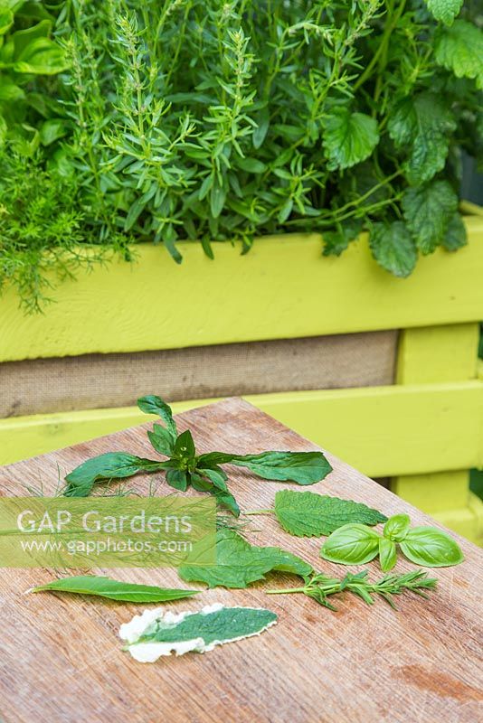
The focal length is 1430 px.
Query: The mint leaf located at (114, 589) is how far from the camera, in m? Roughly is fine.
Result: 0.66m.
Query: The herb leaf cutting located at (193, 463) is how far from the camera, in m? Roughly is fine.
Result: 0.77m.
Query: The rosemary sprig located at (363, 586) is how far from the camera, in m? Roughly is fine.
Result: 0.67m.
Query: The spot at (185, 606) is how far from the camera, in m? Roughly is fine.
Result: 0.66m.
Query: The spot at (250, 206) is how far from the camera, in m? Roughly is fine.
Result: 1.03m.
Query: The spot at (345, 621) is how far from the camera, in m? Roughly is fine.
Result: 0.65m.
